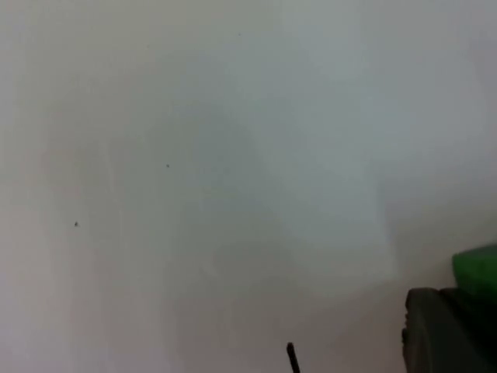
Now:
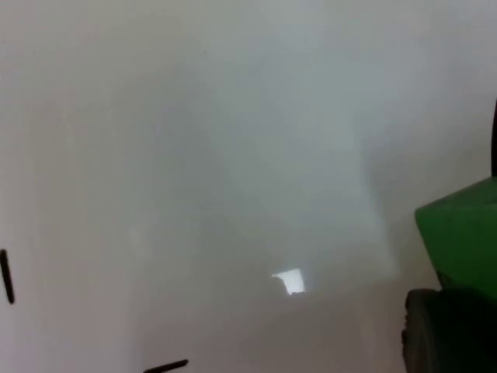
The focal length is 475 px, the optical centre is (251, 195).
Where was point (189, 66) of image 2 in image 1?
[424, 152]
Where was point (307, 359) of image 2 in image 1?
out of view
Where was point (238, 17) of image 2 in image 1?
[463, 100]
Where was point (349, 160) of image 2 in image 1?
out of view
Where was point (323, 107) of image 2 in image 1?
out of view
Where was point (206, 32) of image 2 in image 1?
[436, 117]
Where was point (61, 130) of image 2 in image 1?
[319, 223]
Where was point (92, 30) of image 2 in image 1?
[335, 129]
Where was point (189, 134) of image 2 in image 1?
[432, 216]
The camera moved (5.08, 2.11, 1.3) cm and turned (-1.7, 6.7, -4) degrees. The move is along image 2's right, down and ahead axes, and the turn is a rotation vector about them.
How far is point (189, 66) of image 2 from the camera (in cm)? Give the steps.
Same point in image 1: (424, 152)
Lens distortion: small
Without the rotation = (424, 152) rotated by (1.7, -6.7, 4) degrees = (367, 149)
Disparity in x = 367 - 189 = 178 px
Pixels from centre = 367 - 251 = 116 px
Depth = (focal length * move right - pixels from centre * move ahead) / disparity = (475 * 5.08 - 116 * 1.3) / 178 = (2413 - 150.8) / 178 = 2262.2 / 178 = 12.7 cm
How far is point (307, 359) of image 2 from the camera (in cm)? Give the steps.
Same point in image 1: out of view, so can't triangulate
Depth ~ 12.5 cm
